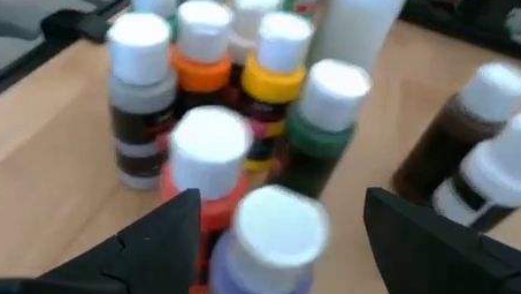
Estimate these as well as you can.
[request] what's the in-plane offset to the white cap @ (281,218) from the tool tip's line
(in cm) Reply in plain English.
[reply] Aligning the claw with the white cap @ (281,218) in the gripper's frame takes 0.0 cm to the left and 0.4 cm down.
[request] how much left or right till im lined up with the purple bottle
(in cm) Reply in plain English.
[reply] The left-right offset of the purple bottle with respect to the end effector is 0.4 cm to the left.
